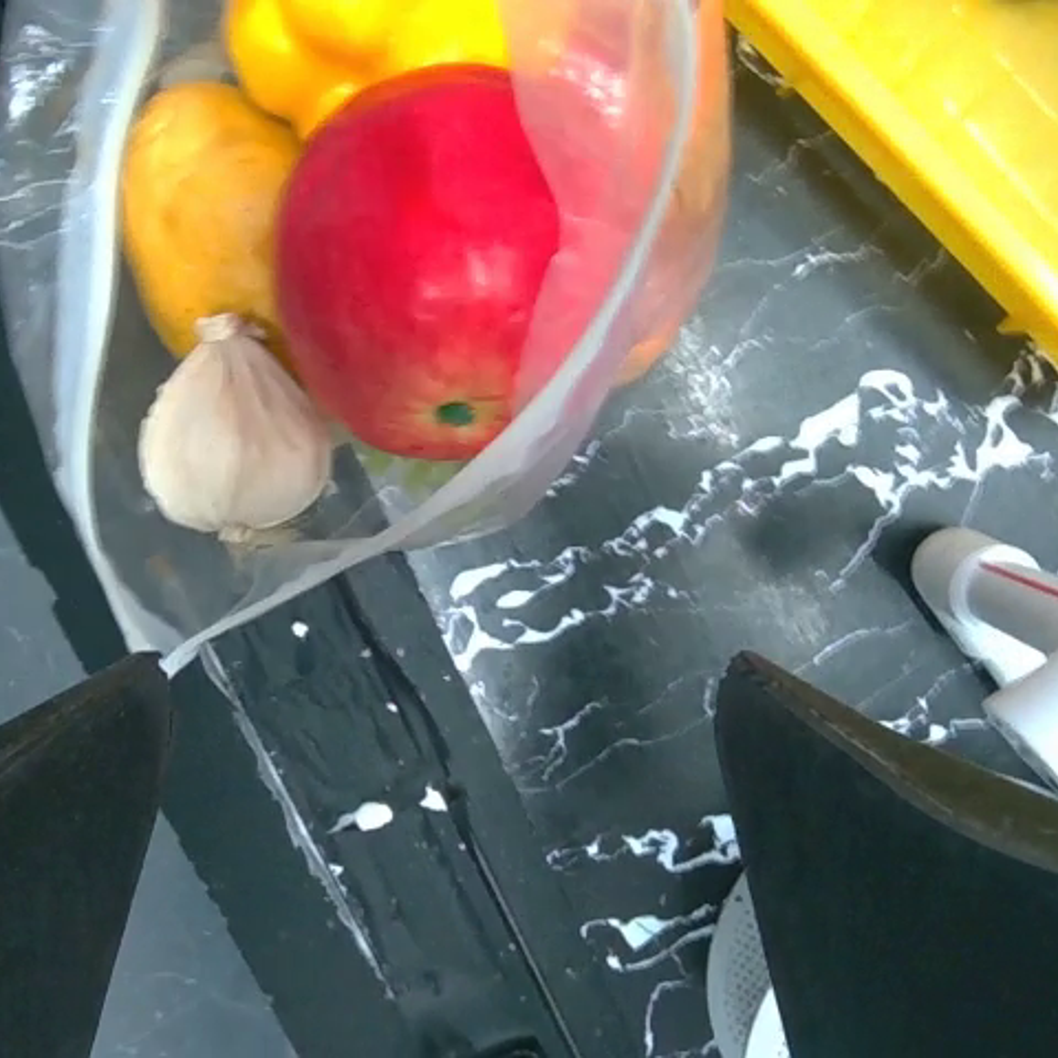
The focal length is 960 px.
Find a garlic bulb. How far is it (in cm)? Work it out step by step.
Pixel: (232, 435)
Opposite edges: (173, 373), (284, 521)
Size in the image = sqrt((284 - 173)**2 + (521 - 373)**2) = 185 px
True size ~ 4.1 cm
Depth = focal length * true size / size in the image = 960 * 4.1 / 185 = 21.3 cm
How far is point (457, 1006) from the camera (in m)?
0.445
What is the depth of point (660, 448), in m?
0.391
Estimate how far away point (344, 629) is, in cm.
41.4
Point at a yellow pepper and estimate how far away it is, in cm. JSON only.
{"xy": [316, 49], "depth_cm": 20.6}
